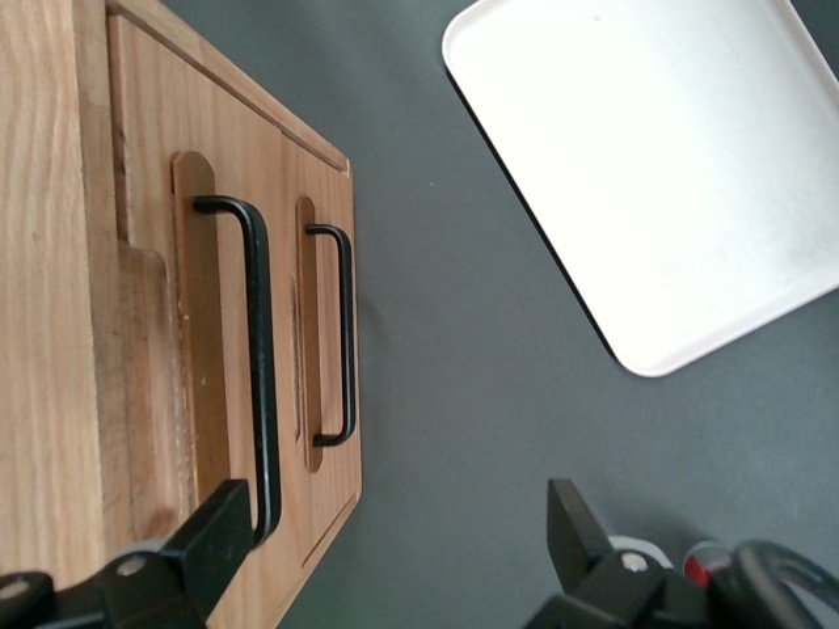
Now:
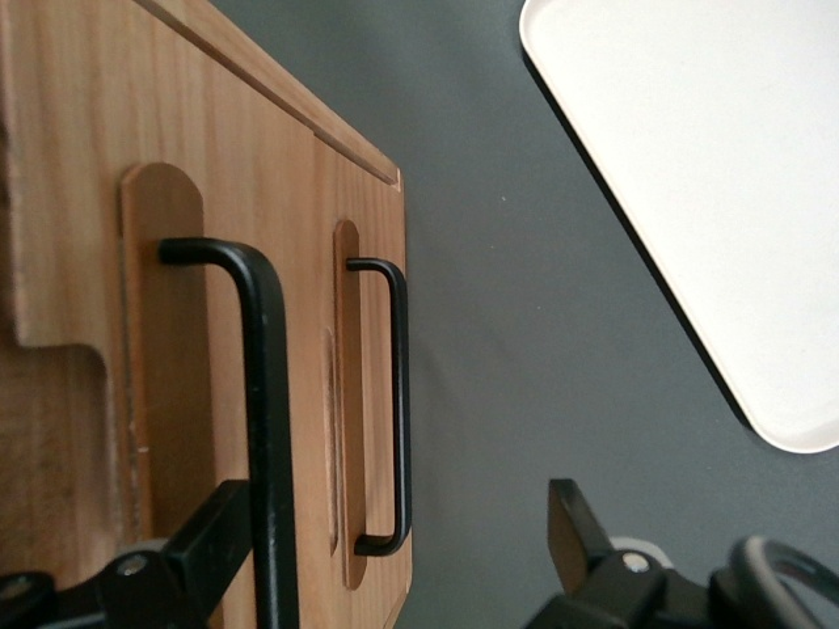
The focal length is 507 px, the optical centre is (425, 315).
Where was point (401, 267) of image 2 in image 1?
[349, 236]
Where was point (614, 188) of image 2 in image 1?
[516, 176]
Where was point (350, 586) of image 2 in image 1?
[310, 469]
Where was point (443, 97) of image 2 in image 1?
[383, 102]
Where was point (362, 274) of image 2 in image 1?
[317, 237]
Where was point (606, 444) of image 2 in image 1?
[512, 377]
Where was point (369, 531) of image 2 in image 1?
[324, 431]
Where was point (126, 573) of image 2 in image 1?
on the gripper
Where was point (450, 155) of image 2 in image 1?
[389, 148]
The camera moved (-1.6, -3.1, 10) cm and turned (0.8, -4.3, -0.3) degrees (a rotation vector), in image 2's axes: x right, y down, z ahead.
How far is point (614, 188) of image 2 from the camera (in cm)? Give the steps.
Same point in image 1: (516, 176)
Lens distortion: small
With the camera's turn undone = (516, 176) rotated by (-0.8, 4.3, 0.3) degrees = (556, 182)
Parallax in x = 556 - 614 = -58 px
Pixels from centre = 556 - 425 = 131 px
Depth = (focal length × move right - pixels from centre × move ahead) / parallax = (507 × (-1.6) - 131 × 10) / (-58) = (-811.2 - 1310) / (-58) = -2121.2 / (-58) = 36.6 cm
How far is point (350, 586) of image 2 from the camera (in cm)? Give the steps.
Same point in image 1: (310, 469)
Lens distortion: small
With the camera's turn undone = (310, 469) rotated by (-0.8, 4.3, 0.3) degrees = (348, 474)
Parallax in y = 474 - 586 = -112 px
Pixels from centre = 474 - 315 = 159 px
Depth = (focal length × move down - pixels from centre × move ahead) / parallax = (507 × (-3.1) - 159 × 10) / (-112) = (-1571.7 - 1590) / (-112) = -3161.7 / (-112) = 28.2 cm
